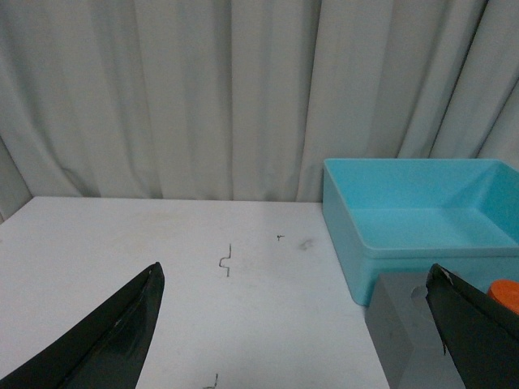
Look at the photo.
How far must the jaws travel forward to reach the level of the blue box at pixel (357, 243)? 0.230 m.
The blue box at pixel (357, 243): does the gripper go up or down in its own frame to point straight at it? Down.
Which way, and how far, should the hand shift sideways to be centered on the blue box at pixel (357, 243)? 0.108 m right.
